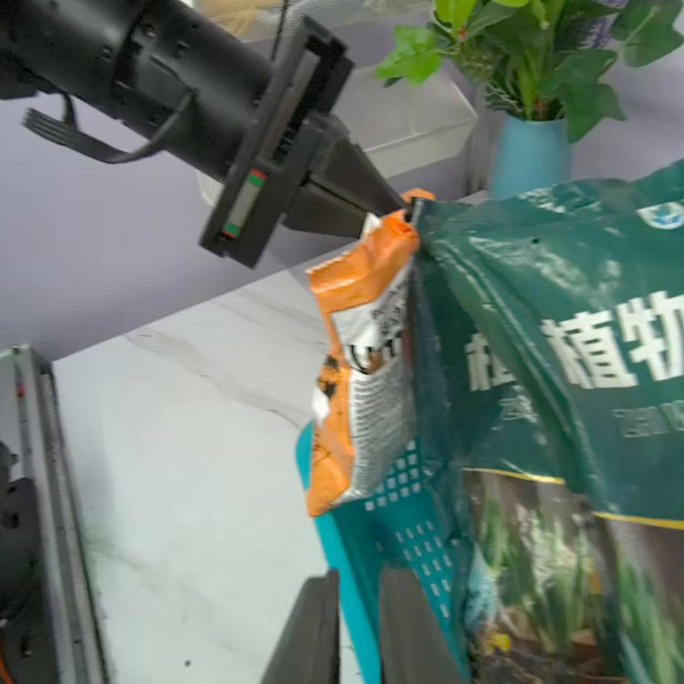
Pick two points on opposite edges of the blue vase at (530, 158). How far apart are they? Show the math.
Actual span ≈ 7.7 cm
Edges: (495, 155), (571, 162)
Span in pixels = sqrt((571 - 495)^2 + (162 - 155)^2) = 76 px
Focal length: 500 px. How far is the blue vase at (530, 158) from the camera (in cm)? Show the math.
Distance = focal length * actual span / span in pixels = 500 * 7.7 / 76 = 50.7 cm
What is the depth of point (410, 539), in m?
0.404
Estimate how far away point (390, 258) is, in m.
0.201
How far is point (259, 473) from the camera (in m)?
0.470
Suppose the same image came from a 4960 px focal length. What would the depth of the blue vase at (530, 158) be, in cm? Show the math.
Distance = focal length * actual span / span in pixels = 4960 * 7.7 / 76 = 502.5 cm
